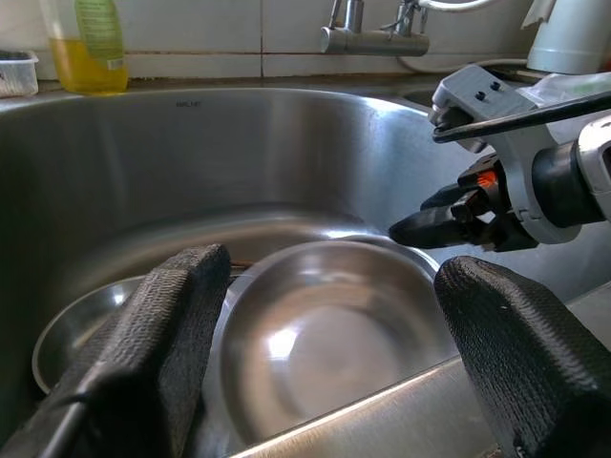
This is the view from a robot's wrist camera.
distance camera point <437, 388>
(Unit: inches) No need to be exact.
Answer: 4 inches
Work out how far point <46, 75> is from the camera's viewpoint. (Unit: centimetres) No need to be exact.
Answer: 43 centimetres
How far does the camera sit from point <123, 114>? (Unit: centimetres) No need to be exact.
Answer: 43 centimetres
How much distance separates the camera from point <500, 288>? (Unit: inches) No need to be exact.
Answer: 3 inches
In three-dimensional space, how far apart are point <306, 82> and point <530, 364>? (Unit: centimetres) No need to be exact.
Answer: 53 centimetres
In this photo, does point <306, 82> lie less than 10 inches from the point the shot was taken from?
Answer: nope
